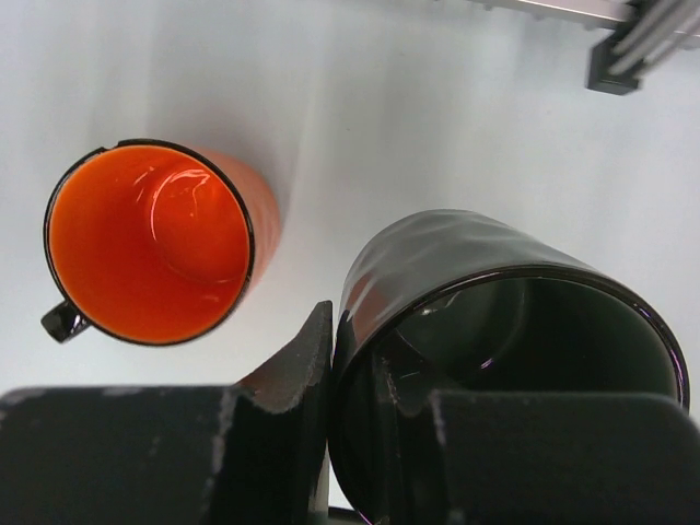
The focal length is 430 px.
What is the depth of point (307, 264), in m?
0.265
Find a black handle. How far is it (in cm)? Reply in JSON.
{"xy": [63, 322], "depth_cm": 20.0}
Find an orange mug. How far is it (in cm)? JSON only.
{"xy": [161, 230], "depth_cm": 25.5}
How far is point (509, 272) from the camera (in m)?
0.099
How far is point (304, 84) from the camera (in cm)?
24.2
